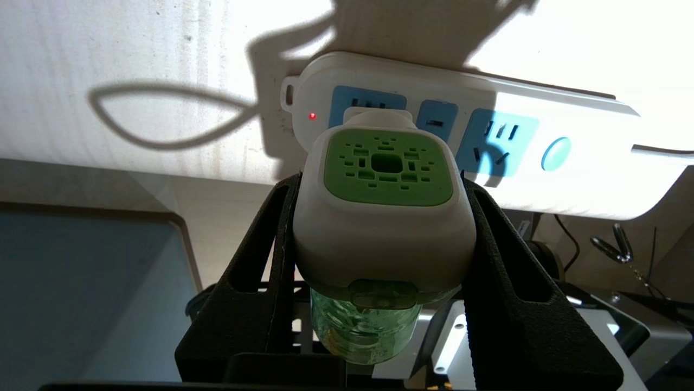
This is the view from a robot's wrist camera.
The real-world distance between the point at (322,73) and the point at (353,354) is approximately 12.1 cm.
The real-world distance between the point at (655,333) and the point at (377,211) is approximately 48.0 cm.
Between the point at (606,55) and the point at (655,333), the lens is nearest to the point at (606,55).
From where the picture was taken, the point at (377,211) is about 8.4 cm away.
From the viewpoint, the point at (571,71) is farther than the point at (353,354) by approximately 6.3 cm.
